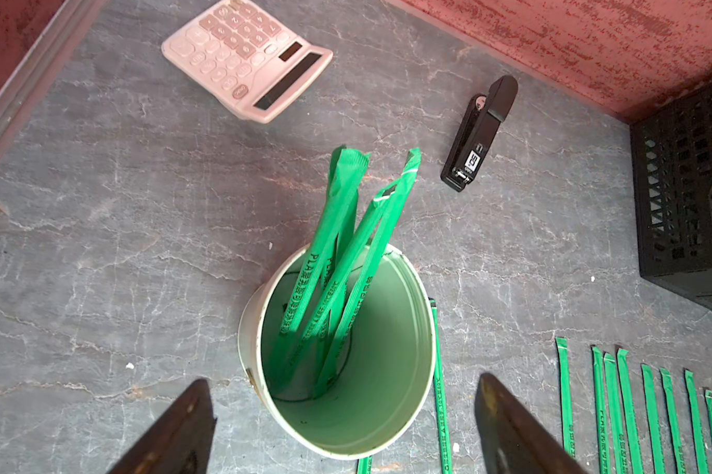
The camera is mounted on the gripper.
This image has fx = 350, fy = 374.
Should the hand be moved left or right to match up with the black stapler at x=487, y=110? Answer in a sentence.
To center on the black stapler at x=487, y=110, the arm must translate right.
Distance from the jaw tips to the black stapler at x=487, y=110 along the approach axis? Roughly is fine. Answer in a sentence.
Along the gripper's pointing direction, the black stapler at x=487, y=110 lies ahead of the fingertips by 0.37 m.
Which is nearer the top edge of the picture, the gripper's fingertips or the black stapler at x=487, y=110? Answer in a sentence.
The black stapler at x=487, y=110 is closer to the top edge than the gripper's fingertips.
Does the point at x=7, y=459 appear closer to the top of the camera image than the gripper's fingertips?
No.
